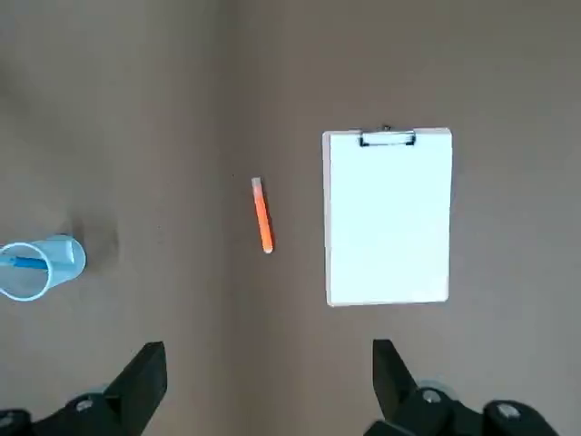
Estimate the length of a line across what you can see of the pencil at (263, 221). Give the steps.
Actual size: about 13.4 cm
Edge pixels: (255, 177), (269, 253)
Size in the image = sqrt((269 - 255)^2 + (253 - 177)^2) = 77 px
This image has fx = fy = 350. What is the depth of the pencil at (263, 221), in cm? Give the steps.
Distance = focal length * actual size / size in the image = 350 * 13.4 / 77 = 60.9 cm
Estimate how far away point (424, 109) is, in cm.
59.5
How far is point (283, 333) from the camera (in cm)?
63.6
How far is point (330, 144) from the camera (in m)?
0.60
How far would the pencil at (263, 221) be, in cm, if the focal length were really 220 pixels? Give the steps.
Distance = focal length * actual size / size in the image = 220 * 13.4 / 77 = 38.3 cm
